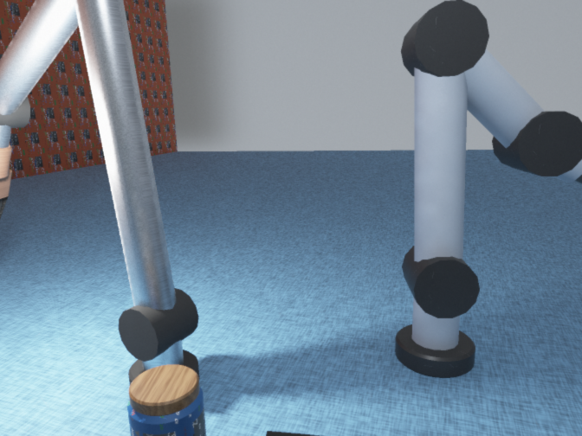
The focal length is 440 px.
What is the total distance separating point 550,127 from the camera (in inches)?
25.64

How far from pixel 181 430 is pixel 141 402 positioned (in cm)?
4.9

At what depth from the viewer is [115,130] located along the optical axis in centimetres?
58.4

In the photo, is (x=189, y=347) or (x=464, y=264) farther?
(x=189, y=347)

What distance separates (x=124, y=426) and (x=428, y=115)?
1.980ft

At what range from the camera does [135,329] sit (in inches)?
24.67

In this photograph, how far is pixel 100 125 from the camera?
0.594 m

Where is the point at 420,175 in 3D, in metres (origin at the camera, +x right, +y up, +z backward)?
(0.191, 0.064, -0.670)

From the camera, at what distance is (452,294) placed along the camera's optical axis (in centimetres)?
67.4

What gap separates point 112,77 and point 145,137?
0.087 meters

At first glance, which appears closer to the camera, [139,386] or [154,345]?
[139,386]

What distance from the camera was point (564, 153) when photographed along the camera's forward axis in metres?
0.658

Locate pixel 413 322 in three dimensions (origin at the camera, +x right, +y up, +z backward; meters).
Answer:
(0.200, -0.171, -0.739)

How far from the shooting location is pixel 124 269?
1217mm

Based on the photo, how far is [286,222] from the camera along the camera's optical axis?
1.699 meters

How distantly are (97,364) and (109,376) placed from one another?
0.168 ft

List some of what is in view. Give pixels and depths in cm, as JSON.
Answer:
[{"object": "jar", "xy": [166, 403], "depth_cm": 42.6}]
